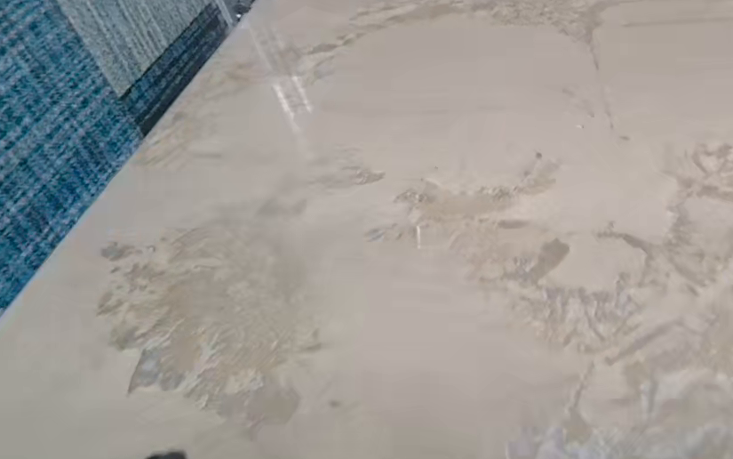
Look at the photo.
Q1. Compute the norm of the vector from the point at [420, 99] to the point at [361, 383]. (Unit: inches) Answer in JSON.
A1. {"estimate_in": 6.1}

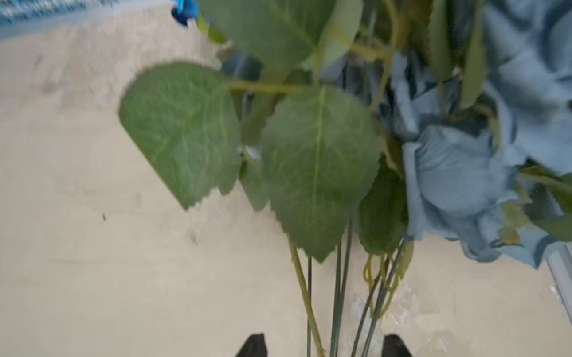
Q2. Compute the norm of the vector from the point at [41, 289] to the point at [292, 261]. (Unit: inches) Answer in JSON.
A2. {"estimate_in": 6.3}

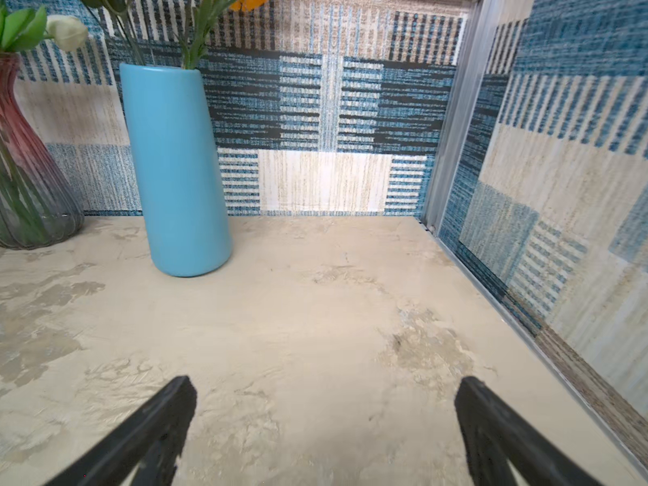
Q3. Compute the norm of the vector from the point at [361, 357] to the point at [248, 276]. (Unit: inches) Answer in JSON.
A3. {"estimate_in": 6.9}

